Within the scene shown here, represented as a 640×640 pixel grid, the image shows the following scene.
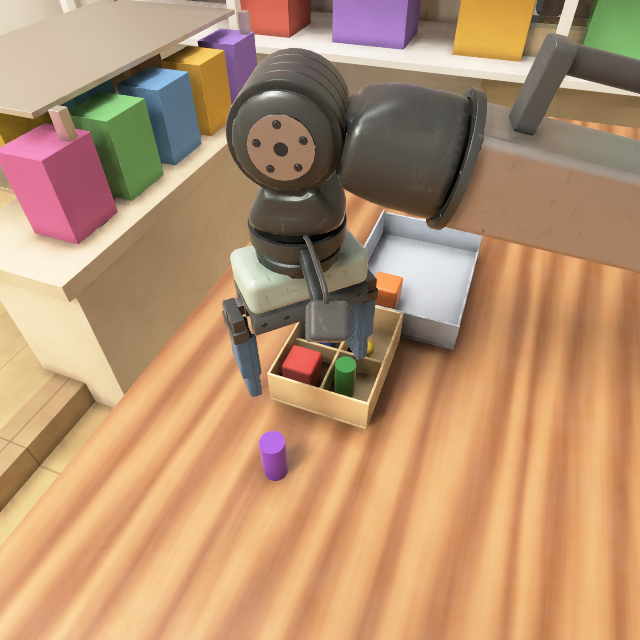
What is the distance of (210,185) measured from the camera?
1.680 meters

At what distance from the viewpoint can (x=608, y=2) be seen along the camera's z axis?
172.8 cm

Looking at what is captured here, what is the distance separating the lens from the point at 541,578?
0.442m

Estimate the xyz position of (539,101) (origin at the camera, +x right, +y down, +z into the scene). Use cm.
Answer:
(11.7, -11.6, 26.0)

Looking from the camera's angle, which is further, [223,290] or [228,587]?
[223,290]

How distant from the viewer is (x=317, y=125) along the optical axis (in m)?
0.262

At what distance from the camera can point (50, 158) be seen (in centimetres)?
109.1

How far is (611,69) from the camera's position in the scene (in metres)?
0.249

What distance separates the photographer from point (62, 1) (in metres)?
2.307

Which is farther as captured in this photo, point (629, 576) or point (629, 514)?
point (629, 514)

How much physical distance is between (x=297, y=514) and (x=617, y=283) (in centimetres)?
58.0

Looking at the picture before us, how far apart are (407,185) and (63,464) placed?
1.528 meters

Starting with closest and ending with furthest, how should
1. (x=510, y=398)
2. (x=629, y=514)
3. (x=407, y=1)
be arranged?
(x=629, y=514), (x=510, y=398), (x=407, y=1)

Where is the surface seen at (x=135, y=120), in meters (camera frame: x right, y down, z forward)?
(-0.494, -0.534, 1.309)

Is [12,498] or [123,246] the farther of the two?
[12,498]

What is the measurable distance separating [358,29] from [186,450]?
2092mm

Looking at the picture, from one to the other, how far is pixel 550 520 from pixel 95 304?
3.879 ft

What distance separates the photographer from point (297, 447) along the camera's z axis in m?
0.539

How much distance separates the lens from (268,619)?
0.421 metres

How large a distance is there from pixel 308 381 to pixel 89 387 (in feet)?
4.086

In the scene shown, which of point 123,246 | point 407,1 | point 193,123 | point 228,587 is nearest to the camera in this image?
point 228,587

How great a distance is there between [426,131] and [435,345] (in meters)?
0.414

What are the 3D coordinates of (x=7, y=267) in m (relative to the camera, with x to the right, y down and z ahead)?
(-0.750, -0.126, 1.175)
